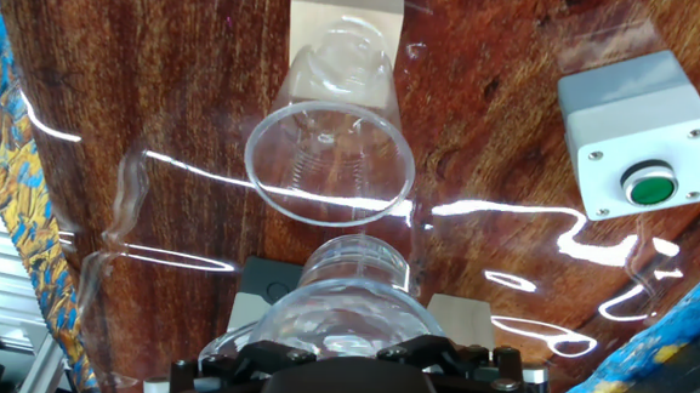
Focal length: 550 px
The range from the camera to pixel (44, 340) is 71.1 cm.
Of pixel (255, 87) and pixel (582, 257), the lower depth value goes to pixel (255, 87).
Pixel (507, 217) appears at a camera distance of 47.9 cm.
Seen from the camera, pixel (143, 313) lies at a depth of 64.6 cm.
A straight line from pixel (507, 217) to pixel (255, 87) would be 24.2 cm long.
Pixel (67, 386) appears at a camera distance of 80.3 cm.
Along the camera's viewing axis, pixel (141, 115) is 42.8 cm out.
